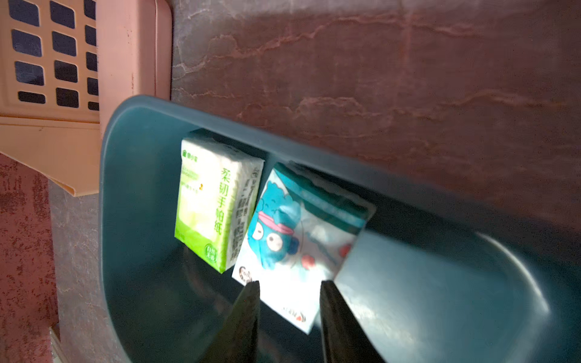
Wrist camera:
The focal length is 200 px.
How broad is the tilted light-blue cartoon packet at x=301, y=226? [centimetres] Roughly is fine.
Looks like 5 cm.
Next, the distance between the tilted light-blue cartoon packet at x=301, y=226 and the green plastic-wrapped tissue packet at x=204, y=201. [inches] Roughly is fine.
Around 3 in, point to point.
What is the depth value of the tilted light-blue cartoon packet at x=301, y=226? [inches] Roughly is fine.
Roughly 4 in.
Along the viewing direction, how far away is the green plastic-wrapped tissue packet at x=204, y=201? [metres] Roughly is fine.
About 0.13 m from the camera.
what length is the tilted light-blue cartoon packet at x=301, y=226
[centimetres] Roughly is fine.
Roughly 7 cm.
